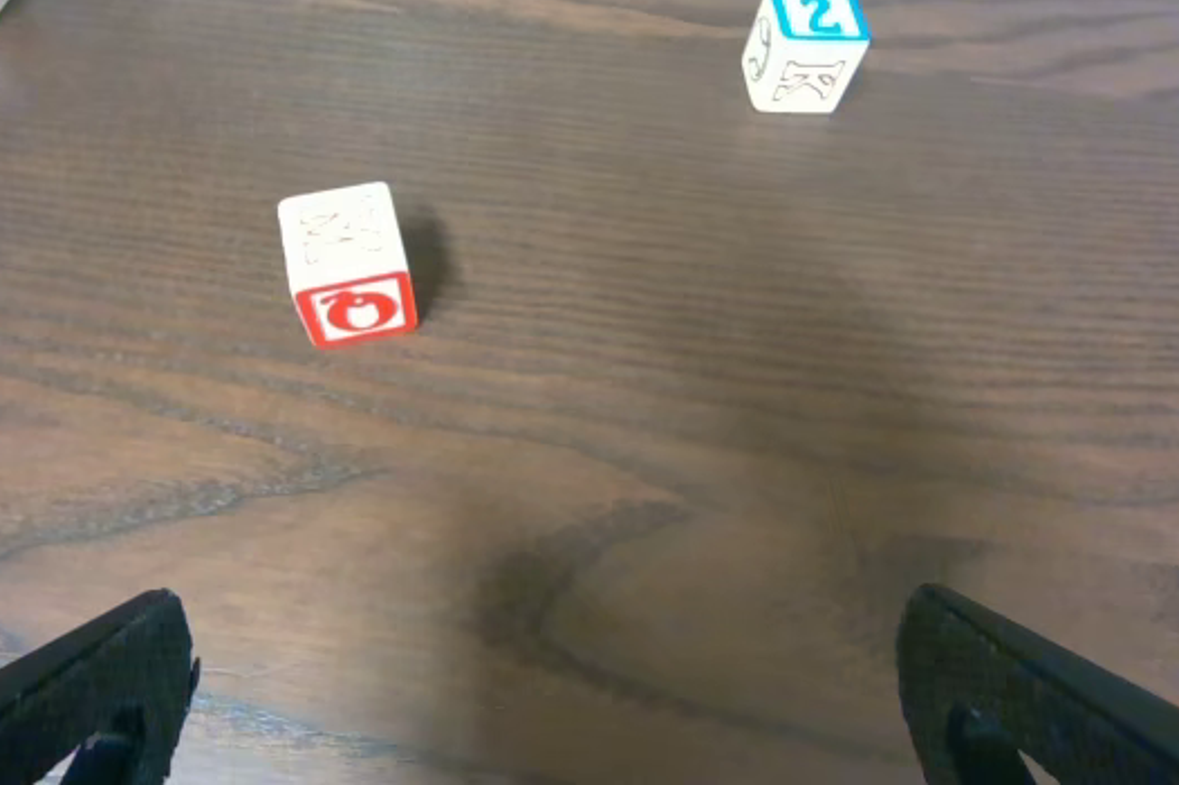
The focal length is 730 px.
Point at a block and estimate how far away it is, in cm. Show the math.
Position in the image: (805, 45)
Opposite edges: (747, 48), (866, 48)
Apparent span = 866 − 747 = 119 px
True span ≈ 3.9 cm
Distance = focal length × true span ÷ apparent span = 730 × 3.9 ÷ 119 = 23.9 cm
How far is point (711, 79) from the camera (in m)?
0.263
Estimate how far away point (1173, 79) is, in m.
0.274
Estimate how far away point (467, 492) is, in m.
0.188
